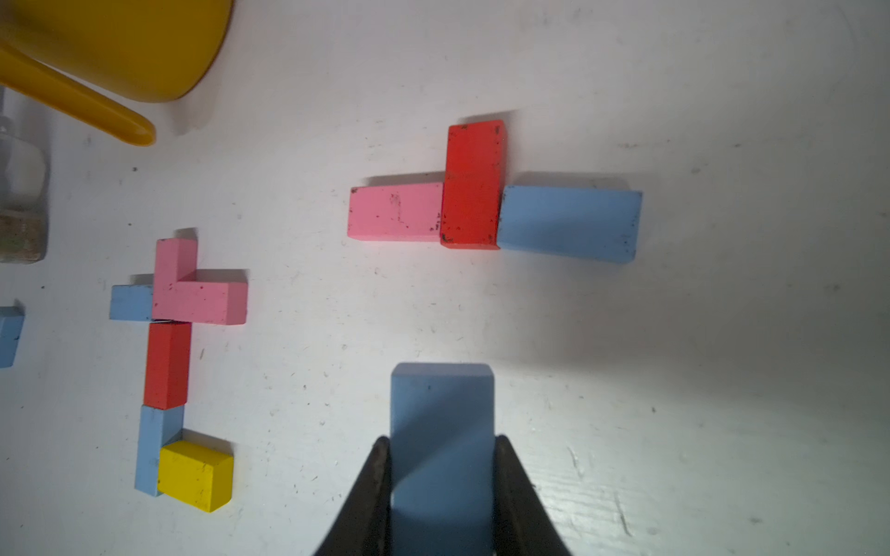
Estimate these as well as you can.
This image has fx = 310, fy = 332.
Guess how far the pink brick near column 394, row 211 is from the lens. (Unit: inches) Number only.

6.9

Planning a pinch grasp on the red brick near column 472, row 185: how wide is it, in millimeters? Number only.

31

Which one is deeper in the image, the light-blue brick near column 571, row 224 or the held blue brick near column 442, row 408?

light-blue brick

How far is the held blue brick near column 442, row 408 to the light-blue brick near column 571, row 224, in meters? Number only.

0.098

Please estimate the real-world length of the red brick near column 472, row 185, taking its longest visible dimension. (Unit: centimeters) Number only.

6.1

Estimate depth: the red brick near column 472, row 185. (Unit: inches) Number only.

6.3

